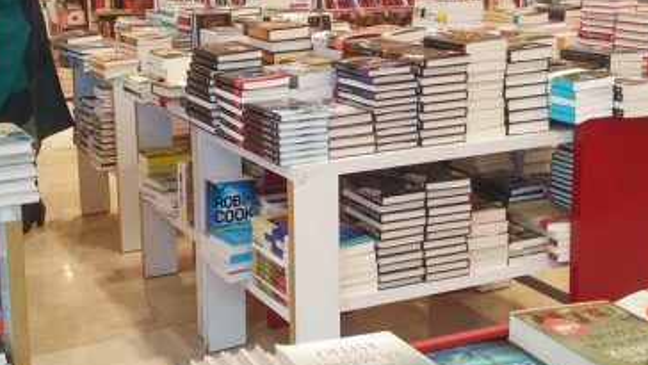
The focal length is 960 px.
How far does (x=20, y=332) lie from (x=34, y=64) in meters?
2.78

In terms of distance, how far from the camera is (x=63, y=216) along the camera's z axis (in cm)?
550

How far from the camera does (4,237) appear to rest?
7.95 ft

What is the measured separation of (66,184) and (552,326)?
5.13 m

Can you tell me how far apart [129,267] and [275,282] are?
1.68 meters

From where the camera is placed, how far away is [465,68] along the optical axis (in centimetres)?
307

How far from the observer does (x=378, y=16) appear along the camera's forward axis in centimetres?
908

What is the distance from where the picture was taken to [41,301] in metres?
4.19

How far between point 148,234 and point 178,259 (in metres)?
0.30

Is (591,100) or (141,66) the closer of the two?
(591,100)

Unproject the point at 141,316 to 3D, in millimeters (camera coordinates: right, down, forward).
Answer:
(-764, 558, 4018)

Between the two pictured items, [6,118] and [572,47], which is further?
[6,118]

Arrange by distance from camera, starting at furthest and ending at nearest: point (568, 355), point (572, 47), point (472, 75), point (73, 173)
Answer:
point (73, 173)
point (572, 47)
point (472, 75)
point (568, 355)

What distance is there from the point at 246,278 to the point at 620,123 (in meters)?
1.39

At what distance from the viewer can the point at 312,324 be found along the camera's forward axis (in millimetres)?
2925

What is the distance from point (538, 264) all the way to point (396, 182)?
0.63 meters

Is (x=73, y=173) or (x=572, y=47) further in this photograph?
(x=73, y=173)

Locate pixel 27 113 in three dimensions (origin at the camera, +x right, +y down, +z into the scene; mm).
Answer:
(-1559, -365, 4988)

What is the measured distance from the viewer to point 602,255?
341cm

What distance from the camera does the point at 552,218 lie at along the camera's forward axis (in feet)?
11.2

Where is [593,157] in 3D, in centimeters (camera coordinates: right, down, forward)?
(91, -9, 328)

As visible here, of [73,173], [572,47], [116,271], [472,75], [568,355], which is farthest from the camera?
[73,173]

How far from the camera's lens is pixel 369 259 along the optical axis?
3.07 m
